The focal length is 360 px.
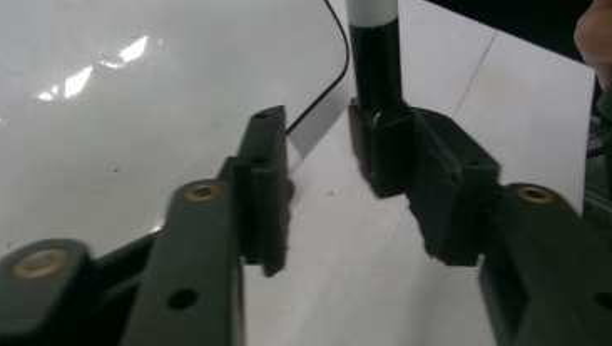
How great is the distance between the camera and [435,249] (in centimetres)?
9.2

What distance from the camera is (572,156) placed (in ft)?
0.94

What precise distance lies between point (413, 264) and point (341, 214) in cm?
5.1

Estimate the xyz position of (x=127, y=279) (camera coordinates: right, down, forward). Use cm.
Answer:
(-3.4, 2.1, 7.2)

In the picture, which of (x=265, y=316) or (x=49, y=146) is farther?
(x=265, y=316)

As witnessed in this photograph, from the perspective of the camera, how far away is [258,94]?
20.0 centimetres

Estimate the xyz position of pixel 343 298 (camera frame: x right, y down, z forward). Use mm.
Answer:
(20, 66, 190)

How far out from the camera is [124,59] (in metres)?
0.16

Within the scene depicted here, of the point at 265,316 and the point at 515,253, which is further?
the point at 265,316

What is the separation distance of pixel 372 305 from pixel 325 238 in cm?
4.5

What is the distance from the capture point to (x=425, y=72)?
0.33 metres

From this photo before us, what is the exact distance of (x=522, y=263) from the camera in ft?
0.21

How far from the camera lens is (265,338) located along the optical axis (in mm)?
173

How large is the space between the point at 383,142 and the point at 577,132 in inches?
11.88

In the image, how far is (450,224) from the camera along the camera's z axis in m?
0.09

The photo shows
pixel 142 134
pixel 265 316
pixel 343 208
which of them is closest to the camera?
pixel 142 134

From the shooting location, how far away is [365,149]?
0.11 m

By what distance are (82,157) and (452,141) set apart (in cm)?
13.3

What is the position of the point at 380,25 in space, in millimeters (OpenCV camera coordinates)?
(19, -38, 93)

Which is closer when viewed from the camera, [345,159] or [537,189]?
[537,189]

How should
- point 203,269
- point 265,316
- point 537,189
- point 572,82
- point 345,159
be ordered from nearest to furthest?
point 203,269 → point 537,189 → point 265,316 → point 345,159 → point 572,82

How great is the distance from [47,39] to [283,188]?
11.9 centimetres

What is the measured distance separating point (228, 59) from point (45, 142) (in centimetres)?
9.2
